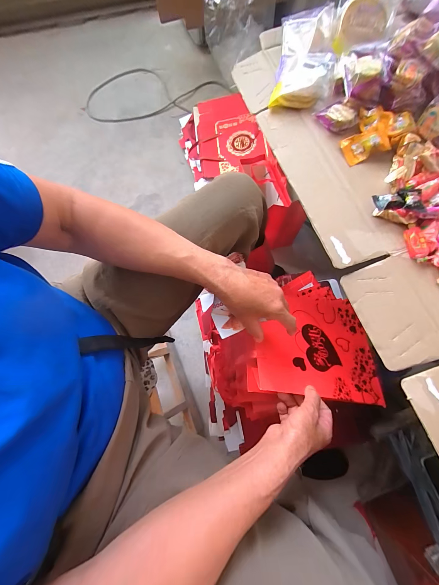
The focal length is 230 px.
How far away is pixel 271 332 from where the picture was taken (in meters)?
0.407

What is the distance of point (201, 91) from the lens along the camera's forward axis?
1.046 m

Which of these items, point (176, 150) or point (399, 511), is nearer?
point (399, 511)

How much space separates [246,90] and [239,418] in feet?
2.290

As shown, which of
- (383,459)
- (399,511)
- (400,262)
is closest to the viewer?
(400,262)

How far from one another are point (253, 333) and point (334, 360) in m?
0.194

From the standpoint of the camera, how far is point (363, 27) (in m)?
0.383

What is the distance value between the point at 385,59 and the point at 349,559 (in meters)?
0.669

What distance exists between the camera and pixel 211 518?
0.247m

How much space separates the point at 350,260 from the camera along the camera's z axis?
0.328 metres

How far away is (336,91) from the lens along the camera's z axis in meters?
0.406

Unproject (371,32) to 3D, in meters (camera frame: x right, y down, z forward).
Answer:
(0.262, -0.450, 0.386)

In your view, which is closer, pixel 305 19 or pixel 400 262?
pixel 400 262

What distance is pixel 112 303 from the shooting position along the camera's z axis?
0.347 metres

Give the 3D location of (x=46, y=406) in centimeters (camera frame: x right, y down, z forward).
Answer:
(-14.0, 9.2, 19.3)

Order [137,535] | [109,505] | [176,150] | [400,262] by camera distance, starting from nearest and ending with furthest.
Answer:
[137,535] < [109,505] < [400,262] < [176,150]

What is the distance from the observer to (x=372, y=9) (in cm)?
37.9

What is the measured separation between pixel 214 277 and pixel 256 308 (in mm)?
71

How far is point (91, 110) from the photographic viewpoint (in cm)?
104.5

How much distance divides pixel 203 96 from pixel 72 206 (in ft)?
3.610

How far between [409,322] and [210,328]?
413mm

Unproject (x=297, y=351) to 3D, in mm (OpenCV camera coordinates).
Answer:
(138, 104, 419)

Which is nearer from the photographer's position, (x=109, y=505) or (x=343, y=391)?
(x=109, y=505)
